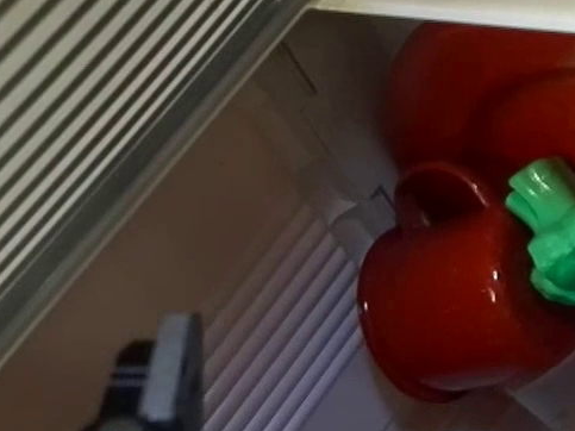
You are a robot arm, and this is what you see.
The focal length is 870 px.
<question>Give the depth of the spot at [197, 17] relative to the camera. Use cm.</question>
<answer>28.5 centimeters</answer>
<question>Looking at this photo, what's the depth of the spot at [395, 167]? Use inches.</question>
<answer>16.5 inches</answer>
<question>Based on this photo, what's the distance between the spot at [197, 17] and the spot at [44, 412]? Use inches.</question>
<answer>6.0 inches</answer>
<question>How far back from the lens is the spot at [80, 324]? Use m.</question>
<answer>0.328 meters</answer>
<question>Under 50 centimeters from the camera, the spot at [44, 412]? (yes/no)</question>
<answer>Yes</answer>
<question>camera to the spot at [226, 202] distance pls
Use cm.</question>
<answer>37.7 centimeters</answer>
